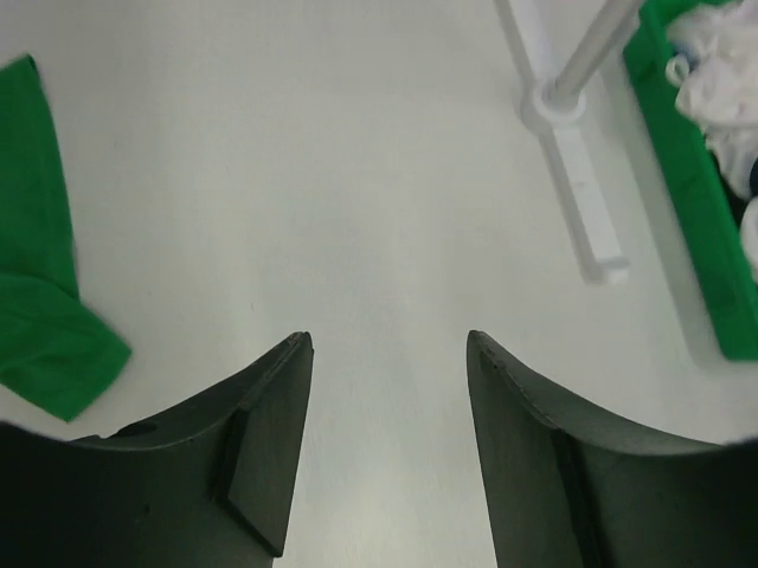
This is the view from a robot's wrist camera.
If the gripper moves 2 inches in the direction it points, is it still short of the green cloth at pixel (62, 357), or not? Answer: yes
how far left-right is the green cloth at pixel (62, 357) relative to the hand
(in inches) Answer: Probably 9.9 inches left.
